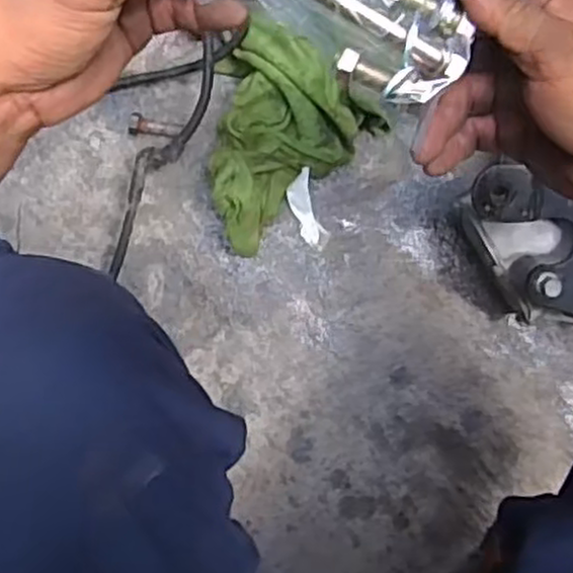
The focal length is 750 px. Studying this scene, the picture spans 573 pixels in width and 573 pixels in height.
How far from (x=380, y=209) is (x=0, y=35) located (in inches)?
16.69

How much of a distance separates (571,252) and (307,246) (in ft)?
0.726

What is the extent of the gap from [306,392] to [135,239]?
0.195 meters

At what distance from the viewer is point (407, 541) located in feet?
2.178

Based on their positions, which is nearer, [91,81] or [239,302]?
[91,81]

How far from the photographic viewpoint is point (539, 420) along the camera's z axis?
0.666 metres

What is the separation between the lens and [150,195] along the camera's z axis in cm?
65.6

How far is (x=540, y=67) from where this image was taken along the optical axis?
298 mm

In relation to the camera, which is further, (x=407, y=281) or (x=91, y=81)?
(x=407, y=281)

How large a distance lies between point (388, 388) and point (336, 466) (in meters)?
0.078

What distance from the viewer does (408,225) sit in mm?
659

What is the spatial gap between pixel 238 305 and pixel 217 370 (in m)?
0.057

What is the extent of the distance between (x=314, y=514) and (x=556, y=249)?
0.299 m

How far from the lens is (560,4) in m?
0.310

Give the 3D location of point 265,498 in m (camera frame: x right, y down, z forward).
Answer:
(-0.015, 0.175, 0.667)

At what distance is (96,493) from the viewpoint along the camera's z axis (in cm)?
27.5

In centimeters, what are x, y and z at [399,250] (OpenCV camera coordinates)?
(10.0, -3.2, 66.1)

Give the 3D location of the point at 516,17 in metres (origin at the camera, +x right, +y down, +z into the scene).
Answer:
(0.098, -0.114, 0.301)

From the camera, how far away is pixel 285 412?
0.664m

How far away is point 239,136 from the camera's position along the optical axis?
1.919 feet
